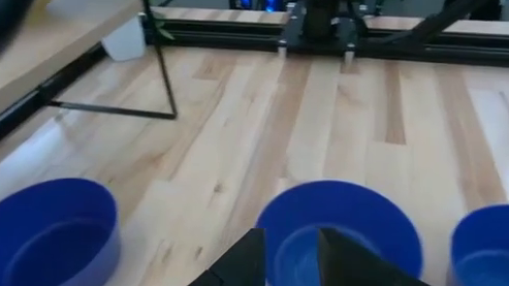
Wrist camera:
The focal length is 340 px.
Aligning the TCP with the blue bowl seen at (35, 258) requires a shift to the left.
The gripper's vertical error to the blue bowl seen at (35, 258), expressed in its own frame, is 0.104 m down.
The blue bowl seen at (35, 258) lies ahead of the gripper tips, along the gripper axis, by 0.155 m.
